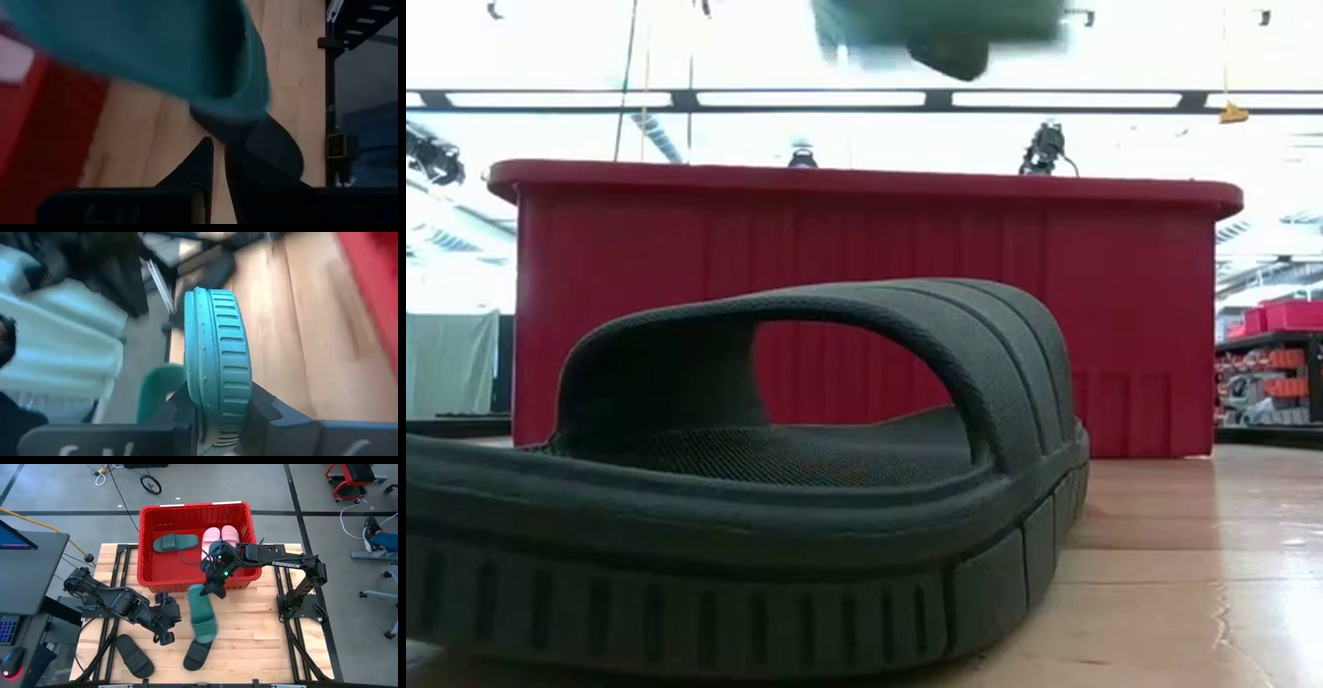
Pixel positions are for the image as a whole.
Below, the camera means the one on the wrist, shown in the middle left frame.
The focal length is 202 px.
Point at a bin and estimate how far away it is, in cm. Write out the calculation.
Pixel: (217, 418)
Endpoints: (185, 371), (250, 365)
Span in the image = sqrt((250 - 185)**2 + (371 - 365)**2) = 65 px
Physical span ~ 2.5 cm
Distance = focal length * physical span / span in the image = 202 * 2.5 / 65 = 7.8 cm
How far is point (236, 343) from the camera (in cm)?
7.9
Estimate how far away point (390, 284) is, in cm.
15.9
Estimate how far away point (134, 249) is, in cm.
18.2
